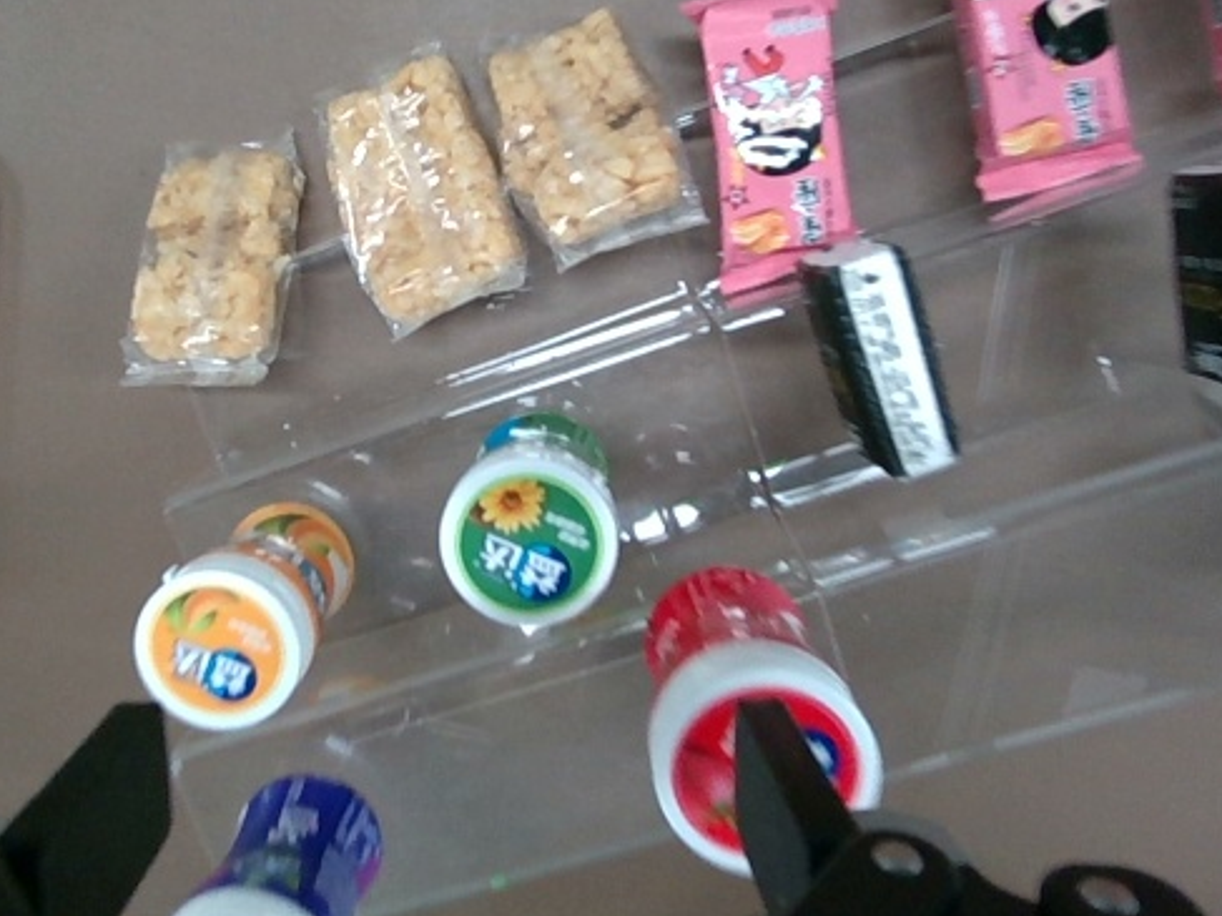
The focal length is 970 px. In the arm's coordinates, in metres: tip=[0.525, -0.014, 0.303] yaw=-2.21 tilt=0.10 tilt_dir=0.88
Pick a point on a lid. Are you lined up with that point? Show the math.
Lid: at (528, 540)
Spot straight below the gripper: (535, 498)
Gap right in the image ≈ -0.003 m
Gap up in the image ≈ -0.013 m
Image right, in the arm's axes = (cos(yaw), sin(yaw)) = (cos(-2.21), sin(-2.21)) = (-0.597, -0.803)
Image up, in the arm's axes = (-sin(yaw), cos(yaw)) = (0.803, -0.597)
Move = gap right × image right + gap up × image up = -0.003 × (-0.597, -0.803) + (-0.013) × (0.803, -0.597) = (-0.009, 0.010) m
Goal = tip + move = (0.525, -0.014) + (-0.009, 0.010) = (0.516, -0.004) m
Distance to move = √((-0.009)² + 0.010²) = 0.013 m
Lined up (within 0.02 m)? 0.013 < 0.02, so yes
